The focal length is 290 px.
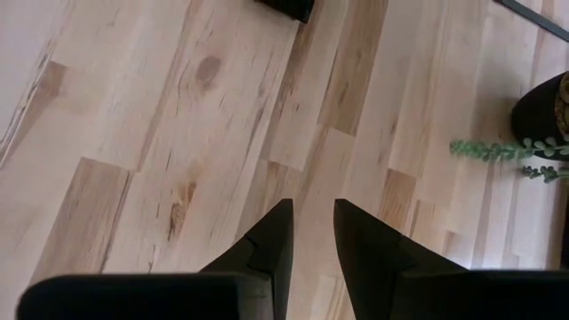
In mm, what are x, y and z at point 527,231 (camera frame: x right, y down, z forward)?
(290, 87, 346)

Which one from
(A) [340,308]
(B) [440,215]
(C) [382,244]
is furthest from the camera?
(B) [440,215]

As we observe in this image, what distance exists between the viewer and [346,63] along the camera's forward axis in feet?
0.956

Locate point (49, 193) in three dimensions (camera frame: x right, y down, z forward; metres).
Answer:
(-0.181, 0.025, 0.214)

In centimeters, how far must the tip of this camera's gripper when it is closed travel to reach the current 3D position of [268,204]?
15.4

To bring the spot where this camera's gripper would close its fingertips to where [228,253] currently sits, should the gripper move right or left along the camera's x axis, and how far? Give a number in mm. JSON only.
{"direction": "left", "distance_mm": 24}

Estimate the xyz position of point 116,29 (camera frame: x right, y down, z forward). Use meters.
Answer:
(-0.140, -0.106, 0.232)

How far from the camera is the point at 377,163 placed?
29.4 cm

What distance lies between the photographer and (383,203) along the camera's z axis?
0.293 metres

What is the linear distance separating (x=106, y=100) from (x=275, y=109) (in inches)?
5.44

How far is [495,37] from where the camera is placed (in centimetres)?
35.5

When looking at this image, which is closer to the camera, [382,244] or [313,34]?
[382,244]

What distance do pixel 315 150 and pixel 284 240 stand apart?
206mm

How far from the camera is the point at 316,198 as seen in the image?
27.3cm

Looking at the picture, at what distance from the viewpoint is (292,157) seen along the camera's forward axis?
26.8 cm

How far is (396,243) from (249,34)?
0.246 metres

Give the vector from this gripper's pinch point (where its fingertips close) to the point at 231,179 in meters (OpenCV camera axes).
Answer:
(-0.061, -0.002, 0.142)

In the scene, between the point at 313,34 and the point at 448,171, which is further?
the point at 448,171

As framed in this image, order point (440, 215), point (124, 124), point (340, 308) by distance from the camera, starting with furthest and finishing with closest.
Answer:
1. point (440, 215)
2. point (340, 308)
3. point (124, 124)

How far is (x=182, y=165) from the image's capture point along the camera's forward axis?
24.0 cm

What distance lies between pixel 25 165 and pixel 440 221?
379 millimetres

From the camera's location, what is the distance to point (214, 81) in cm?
25.2

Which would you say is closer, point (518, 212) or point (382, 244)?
point (382, 244)

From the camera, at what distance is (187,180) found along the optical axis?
241mm

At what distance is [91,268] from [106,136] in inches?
4.02

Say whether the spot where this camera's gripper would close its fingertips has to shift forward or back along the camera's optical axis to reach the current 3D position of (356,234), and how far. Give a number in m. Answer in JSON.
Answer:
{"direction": "back", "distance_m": 0.032}

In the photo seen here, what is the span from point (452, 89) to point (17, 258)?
0.433m
